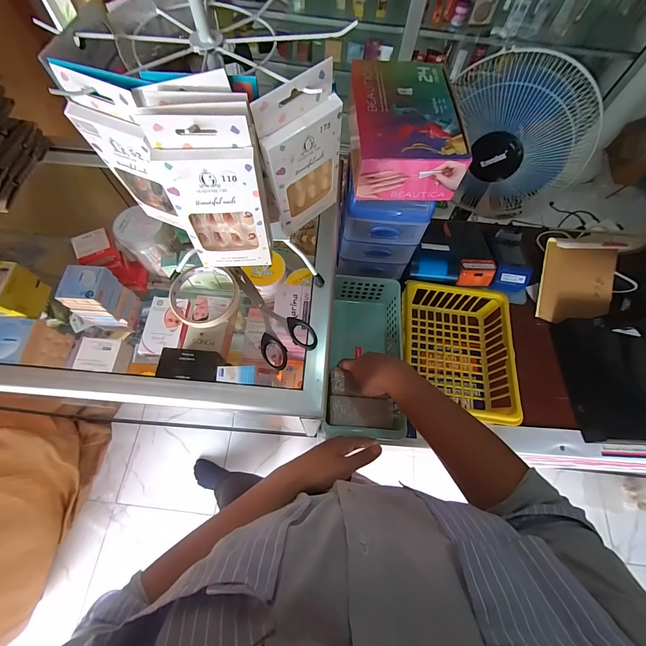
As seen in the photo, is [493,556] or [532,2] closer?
[493,556]

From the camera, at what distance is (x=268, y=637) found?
0.165 m

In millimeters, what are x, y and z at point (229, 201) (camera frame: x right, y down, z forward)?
(-73, -95, 241)

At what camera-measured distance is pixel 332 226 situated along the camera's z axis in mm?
448

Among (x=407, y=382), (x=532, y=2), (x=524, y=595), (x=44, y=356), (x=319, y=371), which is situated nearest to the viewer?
(x=524, y=595)

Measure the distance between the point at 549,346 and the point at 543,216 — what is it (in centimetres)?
151.0

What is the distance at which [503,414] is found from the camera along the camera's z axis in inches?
20.94

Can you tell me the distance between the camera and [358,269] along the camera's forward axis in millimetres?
605

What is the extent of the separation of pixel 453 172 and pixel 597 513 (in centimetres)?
151.8

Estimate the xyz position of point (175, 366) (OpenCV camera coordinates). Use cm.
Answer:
(-23.2, 6.8, 48.6)

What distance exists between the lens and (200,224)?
0.264 meters

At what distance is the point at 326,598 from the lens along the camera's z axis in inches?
7.43

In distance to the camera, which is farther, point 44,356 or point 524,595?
point 44,356

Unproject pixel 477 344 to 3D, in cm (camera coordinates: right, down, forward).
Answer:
(32.4, 4.6, 65.2)

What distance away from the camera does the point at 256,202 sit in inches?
9.66

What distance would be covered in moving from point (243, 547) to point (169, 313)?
0.479 metres

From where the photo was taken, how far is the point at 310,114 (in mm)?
228

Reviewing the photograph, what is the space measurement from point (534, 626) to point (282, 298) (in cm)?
39.4

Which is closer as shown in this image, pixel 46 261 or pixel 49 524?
pixel 46 261

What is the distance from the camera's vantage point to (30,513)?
986 millimetres

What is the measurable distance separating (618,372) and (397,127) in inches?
23.78

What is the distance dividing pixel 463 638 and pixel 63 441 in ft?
4.740

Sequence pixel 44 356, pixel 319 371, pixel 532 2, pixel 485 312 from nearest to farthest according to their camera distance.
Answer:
pixel 319 371
pixel 44 356
pixel 485 312
pixel 532 2
